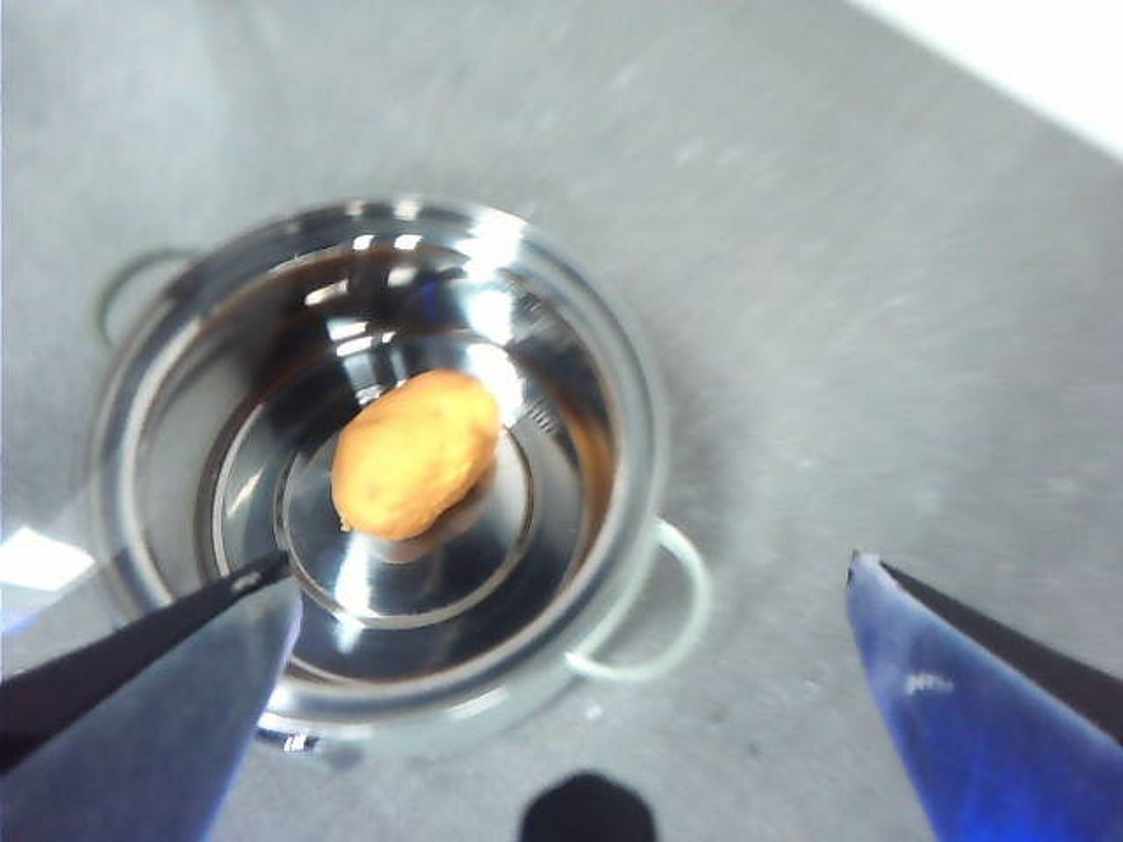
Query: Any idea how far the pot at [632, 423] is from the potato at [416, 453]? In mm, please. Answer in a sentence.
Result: The segment joining the pot at [632, 423] and the potato at [416, 453] has a length of 101 mm.
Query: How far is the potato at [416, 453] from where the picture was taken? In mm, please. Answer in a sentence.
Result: The potato at [416, 453] sits 364 mm from the camera.
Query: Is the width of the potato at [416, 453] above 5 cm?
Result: yes
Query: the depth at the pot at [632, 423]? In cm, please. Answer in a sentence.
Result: In camera coordinates, the pot at [632, 423] has a depth of 35 cm.
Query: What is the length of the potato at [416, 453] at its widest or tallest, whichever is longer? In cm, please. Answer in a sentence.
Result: Judging from the image, the potato at [416, 453] is about 9 cm long.
